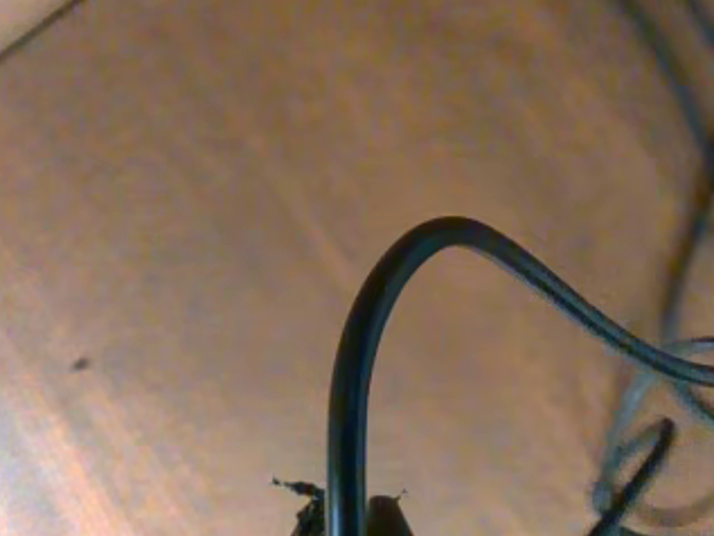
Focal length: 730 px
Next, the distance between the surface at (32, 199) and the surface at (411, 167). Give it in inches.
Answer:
roughly 5.0 in
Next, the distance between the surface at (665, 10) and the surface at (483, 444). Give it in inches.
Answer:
roughly 5.7 in
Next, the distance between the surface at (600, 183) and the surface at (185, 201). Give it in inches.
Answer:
roughly 5.1 in
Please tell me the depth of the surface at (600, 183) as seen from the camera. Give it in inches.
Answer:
roughly 8.7 in
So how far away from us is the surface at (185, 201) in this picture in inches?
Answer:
roughly 9.4 in
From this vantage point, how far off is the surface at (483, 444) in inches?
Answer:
roughly 8.9 in
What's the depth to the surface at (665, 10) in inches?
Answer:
roughly 8.7 in
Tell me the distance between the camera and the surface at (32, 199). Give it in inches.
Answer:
roughly 9.6 in
